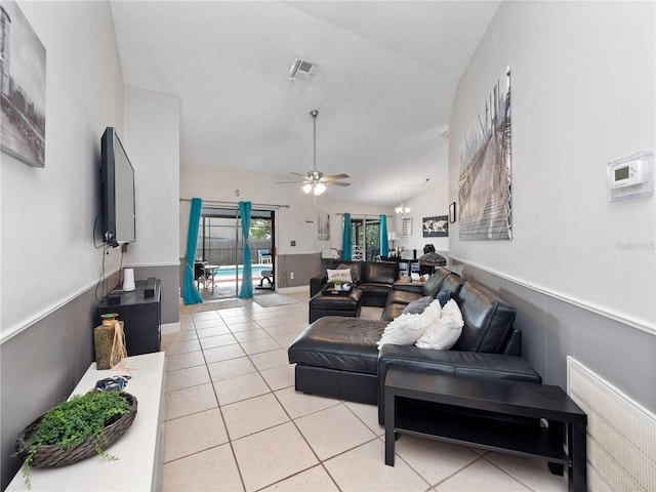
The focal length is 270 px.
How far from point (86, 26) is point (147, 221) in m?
2.22

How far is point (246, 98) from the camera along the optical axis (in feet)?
12.4

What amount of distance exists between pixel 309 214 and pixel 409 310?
477 cm

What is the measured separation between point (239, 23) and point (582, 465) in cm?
405

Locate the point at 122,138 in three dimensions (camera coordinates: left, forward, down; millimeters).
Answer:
(2545, 3340, -1327)

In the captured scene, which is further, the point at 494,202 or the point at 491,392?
the point at 494,202

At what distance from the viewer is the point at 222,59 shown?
122 inches

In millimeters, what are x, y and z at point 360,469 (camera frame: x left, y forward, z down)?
(-174, 1453, 1207)

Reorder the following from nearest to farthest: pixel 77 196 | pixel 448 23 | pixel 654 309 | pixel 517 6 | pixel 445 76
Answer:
1. pixel 654 309
2. pixel 77 196
3. pixel 517 6
4. pixel 448 23
5. pixel 445 76

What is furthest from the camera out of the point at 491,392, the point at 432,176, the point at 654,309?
the point at 432,176

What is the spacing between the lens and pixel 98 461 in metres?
0.95

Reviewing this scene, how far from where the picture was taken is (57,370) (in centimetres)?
134

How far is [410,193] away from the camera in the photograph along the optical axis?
339 inches

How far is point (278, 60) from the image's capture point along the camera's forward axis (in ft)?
10.3

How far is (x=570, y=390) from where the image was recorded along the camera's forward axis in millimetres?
1372

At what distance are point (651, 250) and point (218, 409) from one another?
8.29 ft

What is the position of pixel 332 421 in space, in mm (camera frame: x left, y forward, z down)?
(-32, 1851, 1206)

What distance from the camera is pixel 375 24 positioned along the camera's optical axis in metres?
2.65

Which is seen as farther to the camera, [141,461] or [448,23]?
[448,23]

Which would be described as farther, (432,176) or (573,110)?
(432,176)

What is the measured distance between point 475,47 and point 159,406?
4.10 m

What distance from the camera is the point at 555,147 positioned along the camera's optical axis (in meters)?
1.52

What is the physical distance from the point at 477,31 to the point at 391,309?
9.90 ft
